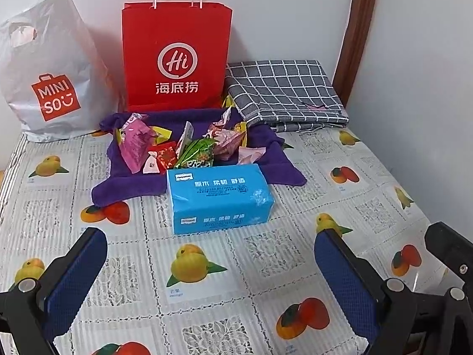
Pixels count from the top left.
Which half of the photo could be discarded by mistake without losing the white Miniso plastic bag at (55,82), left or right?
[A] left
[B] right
[B]
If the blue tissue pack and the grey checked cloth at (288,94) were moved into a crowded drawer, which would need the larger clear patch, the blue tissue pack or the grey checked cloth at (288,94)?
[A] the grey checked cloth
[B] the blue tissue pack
[A]
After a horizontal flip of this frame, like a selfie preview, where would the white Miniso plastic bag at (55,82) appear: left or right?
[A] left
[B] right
[B]
